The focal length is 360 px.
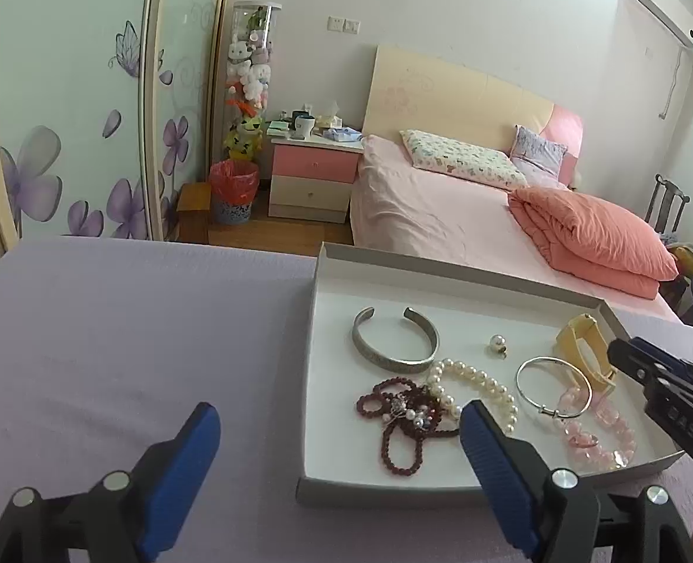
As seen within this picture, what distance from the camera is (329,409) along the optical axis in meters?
0.21

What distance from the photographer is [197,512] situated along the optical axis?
0.472ft

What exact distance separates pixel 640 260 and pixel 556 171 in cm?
112.1

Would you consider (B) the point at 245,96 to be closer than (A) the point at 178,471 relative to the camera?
No

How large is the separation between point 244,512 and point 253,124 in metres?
1.93

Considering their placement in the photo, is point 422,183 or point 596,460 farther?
point 422,183

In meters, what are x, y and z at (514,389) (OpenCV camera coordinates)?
(0.132, 0.082, 0.252)

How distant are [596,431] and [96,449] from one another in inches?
14.14

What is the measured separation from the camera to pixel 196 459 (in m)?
0.09

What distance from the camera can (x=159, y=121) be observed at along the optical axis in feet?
3.94

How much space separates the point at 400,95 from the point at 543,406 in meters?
2.00

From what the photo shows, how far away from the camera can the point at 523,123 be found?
1.94 m

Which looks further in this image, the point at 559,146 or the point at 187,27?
the point at 559,146

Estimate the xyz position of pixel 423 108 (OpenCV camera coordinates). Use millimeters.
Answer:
(442, -1008, 1895)

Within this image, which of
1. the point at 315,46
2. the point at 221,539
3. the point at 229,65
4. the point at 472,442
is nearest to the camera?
the point at 472,442

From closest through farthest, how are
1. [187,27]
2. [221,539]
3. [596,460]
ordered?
[221,539] < [596,460] < [187,27]

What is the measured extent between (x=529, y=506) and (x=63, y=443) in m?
0.23

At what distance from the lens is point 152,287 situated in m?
0.27

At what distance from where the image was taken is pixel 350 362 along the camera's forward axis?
247 millimetres

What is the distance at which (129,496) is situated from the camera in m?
0.06

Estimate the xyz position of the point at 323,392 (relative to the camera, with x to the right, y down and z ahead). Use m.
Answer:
(-0.015, 0.070, 0.222)

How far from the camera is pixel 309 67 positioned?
5.851ft

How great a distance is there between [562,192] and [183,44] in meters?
1.72
